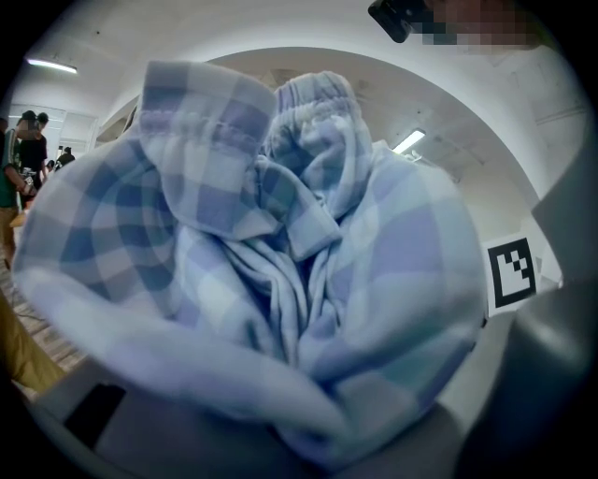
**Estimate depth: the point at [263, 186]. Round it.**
11 centimetres.

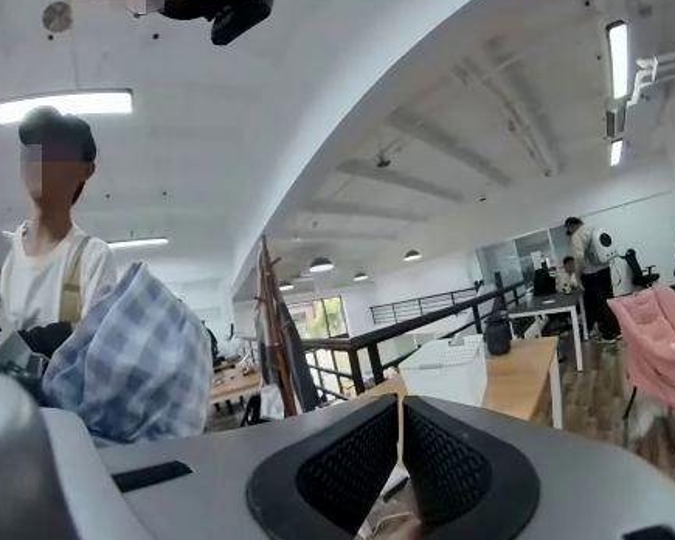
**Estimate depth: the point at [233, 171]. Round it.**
370 centimetres.

